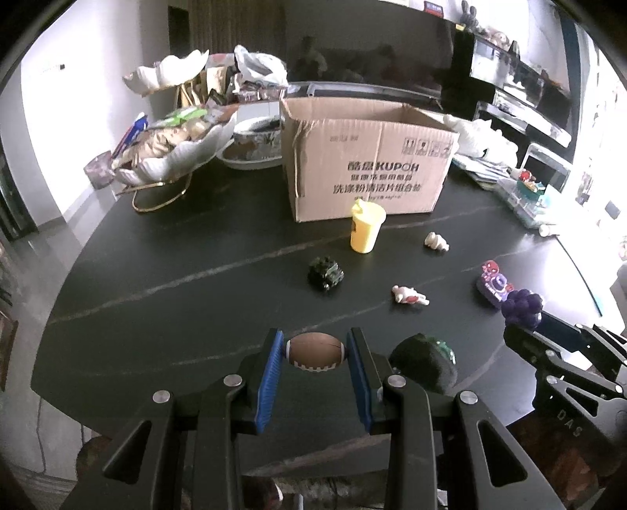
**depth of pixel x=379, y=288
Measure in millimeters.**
Around 270 mm.

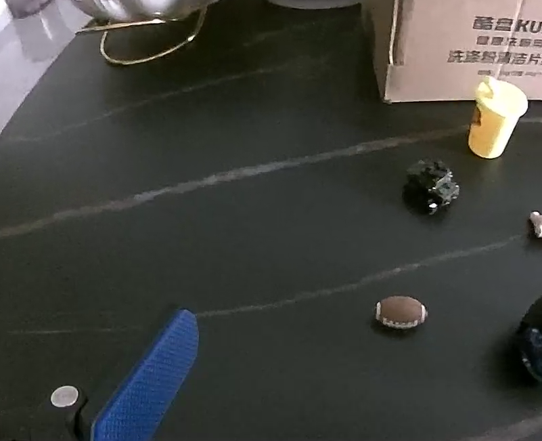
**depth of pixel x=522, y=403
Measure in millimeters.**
Around 197 mm.

